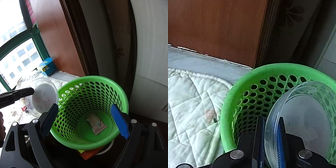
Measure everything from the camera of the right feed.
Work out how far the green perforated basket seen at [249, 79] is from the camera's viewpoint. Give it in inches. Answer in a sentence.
The green perforated basket seen at [249, 79] sits 12 inches from the camera.
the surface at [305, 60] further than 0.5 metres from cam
Yes.
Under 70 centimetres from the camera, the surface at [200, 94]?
Yes.
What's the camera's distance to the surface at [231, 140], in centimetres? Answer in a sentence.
Relative to the camera, the surface at [231, 140] sits at a depth of 22 centimetres.
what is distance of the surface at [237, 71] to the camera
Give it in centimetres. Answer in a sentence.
The surface at [237, 71] sits 39 centimetres from the camera.
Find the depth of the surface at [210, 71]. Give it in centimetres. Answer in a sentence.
The camera sees the surface at [210, 71] at a depth of 38 centimetres.
